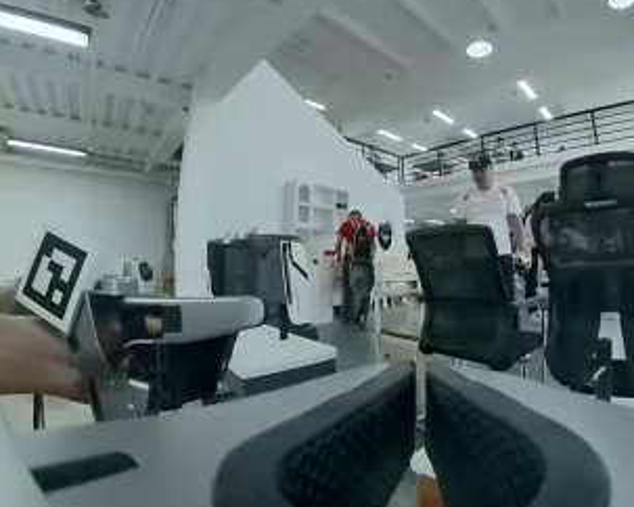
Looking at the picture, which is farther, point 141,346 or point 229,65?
point 229,65

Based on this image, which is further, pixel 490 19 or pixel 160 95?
pixel 490 19

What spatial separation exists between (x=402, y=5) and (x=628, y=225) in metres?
6.156

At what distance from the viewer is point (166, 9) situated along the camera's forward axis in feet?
6.483

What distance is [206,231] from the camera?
3066 millimetres

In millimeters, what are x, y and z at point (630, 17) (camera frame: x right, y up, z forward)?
(5352, 4244, 2807)

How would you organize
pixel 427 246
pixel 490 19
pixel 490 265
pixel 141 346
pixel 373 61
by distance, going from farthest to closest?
pixel 373 61 > pixel 490 19 > pixel 427 246 > pixel 490 265 > pixel 141 346

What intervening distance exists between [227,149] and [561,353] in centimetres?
371.7

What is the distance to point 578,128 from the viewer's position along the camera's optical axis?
13.989 ft

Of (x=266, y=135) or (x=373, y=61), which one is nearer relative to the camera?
(x=266, y=135)

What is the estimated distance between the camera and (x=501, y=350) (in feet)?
3.570

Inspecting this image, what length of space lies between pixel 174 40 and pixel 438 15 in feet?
17.507

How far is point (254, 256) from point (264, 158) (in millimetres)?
1753

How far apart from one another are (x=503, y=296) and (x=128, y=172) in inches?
211.07

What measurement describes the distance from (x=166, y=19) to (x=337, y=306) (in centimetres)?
374.4

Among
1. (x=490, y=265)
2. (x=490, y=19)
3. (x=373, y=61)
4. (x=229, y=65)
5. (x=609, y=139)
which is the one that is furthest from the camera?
(x=373, y=61)

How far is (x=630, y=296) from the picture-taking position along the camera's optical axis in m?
0.690

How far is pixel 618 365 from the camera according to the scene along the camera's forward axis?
680mm

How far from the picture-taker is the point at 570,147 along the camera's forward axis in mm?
4357

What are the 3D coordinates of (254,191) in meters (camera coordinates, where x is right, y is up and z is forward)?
(-0.781, 0.735, 3.945)

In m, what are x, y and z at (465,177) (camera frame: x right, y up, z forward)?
(2.980, 1.542, 5.800)

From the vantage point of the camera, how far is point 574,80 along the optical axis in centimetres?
407.3

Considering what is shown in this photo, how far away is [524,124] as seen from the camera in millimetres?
5135
